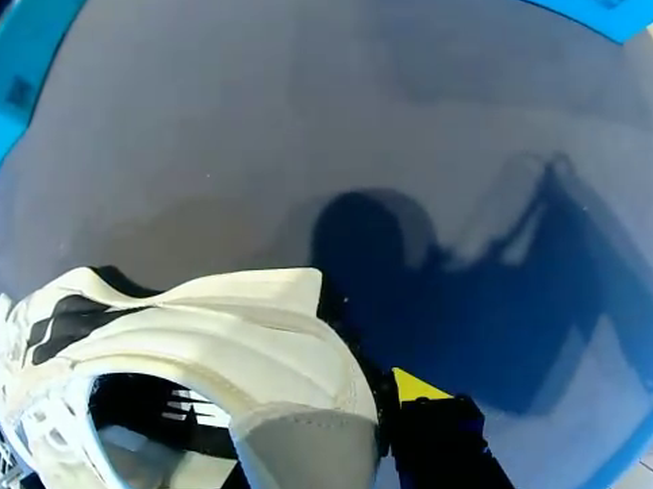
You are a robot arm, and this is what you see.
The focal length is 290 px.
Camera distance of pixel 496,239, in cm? Estimated at 14.9cm.
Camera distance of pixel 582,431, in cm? Estimated at 13.7cm.
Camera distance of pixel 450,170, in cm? Estimated at 15.2cm.
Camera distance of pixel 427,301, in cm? Estimated at 15.1cm.
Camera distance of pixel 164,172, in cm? Estimated at 16.0cm.
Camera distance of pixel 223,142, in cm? Estimated at 15.9cm.
